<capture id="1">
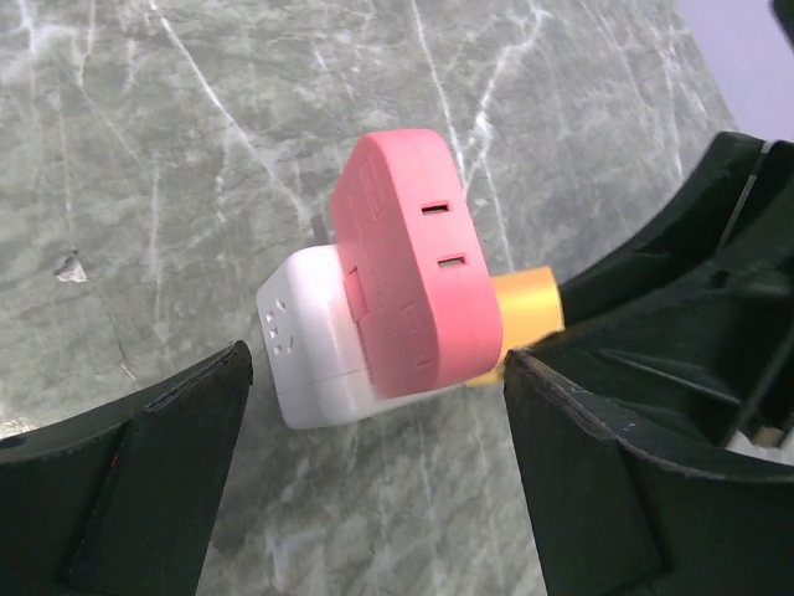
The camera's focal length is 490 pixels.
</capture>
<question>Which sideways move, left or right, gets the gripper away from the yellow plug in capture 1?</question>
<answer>left</answer>
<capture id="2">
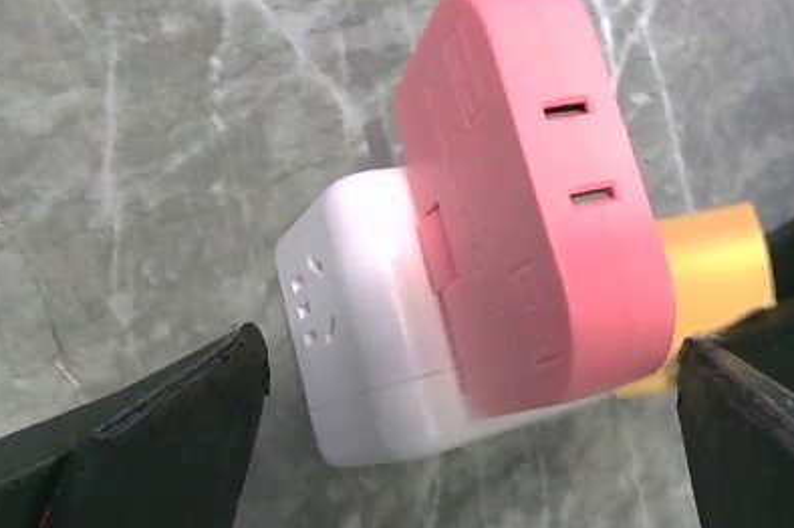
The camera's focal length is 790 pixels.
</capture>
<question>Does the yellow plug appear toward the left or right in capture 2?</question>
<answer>right</answer>
